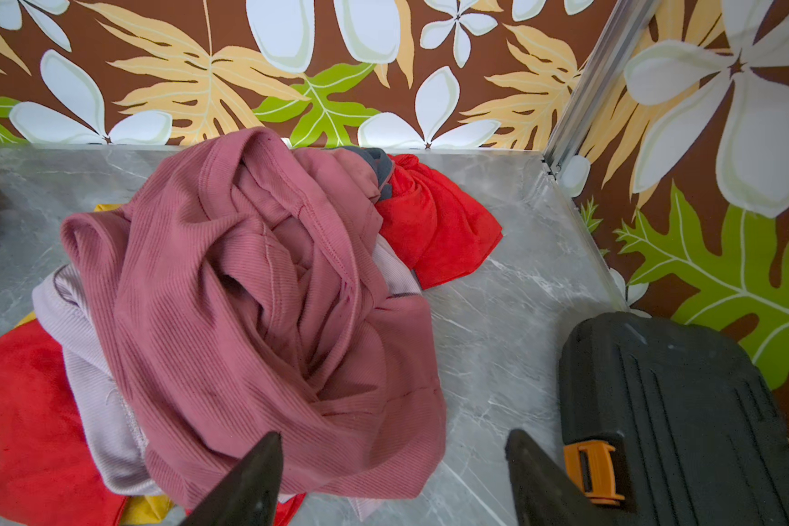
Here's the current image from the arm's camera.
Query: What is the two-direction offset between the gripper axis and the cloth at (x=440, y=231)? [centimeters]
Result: 6.2 centimeters to the right, 3.9 centimeters down
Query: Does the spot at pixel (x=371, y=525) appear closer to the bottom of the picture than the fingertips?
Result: Yes
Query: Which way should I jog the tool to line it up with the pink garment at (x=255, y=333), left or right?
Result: Left
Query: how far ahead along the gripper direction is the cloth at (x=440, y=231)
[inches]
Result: 11.5 inches
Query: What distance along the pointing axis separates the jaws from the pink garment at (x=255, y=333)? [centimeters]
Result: 6.5 centimeters
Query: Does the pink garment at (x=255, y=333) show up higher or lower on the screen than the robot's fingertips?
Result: Higher
